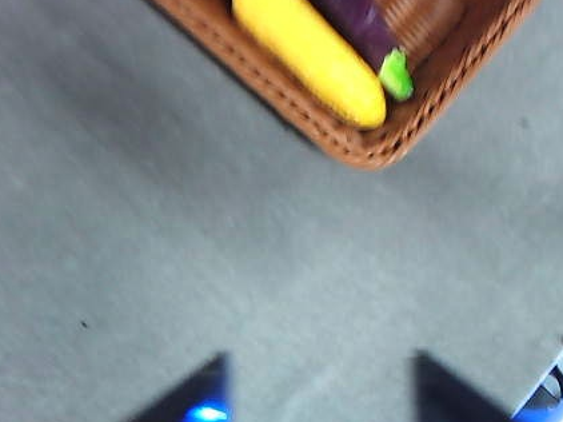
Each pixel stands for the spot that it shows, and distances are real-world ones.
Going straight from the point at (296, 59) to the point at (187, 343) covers 20 cm.
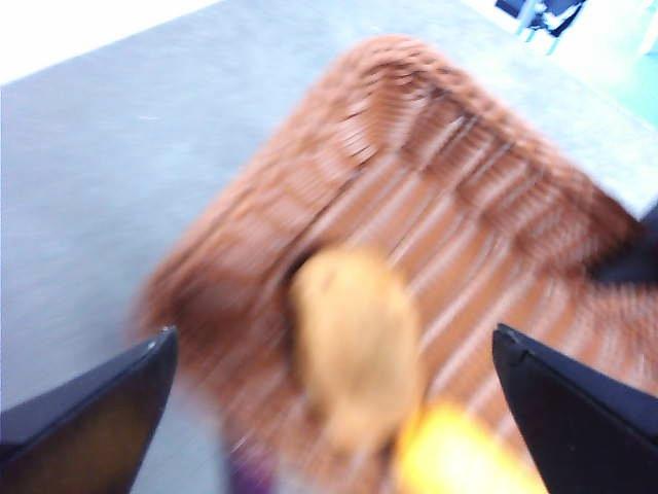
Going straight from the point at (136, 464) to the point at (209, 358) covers 23 cm.
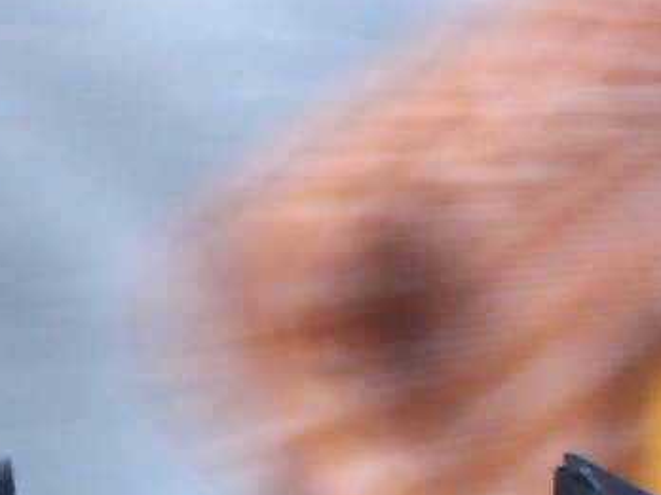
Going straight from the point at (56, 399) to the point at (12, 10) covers 22 cm.
